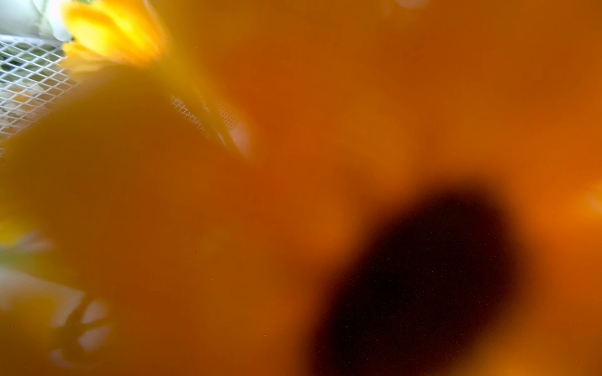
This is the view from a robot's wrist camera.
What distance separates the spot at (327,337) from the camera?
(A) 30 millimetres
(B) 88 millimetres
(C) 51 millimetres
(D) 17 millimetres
C
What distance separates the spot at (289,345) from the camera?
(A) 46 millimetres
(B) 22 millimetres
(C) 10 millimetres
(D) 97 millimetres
A
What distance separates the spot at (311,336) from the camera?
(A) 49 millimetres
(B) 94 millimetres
A
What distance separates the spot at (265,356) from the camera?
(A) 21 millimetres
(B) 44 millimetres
B
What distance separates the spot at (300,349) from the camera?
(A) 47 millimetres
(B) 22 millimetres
A
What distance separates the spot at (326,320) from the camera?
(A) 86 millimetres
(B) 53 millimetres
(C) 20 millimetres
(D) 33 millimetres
B
